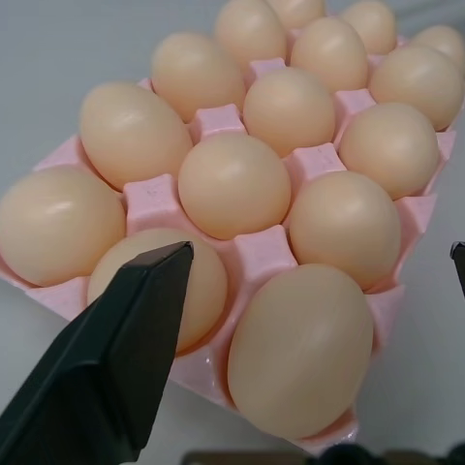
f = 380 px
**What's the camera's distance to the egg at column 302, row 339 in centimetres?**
Around 9.3 centimetres

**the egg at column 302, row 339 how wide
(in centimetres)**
Around 3.6 centimetres

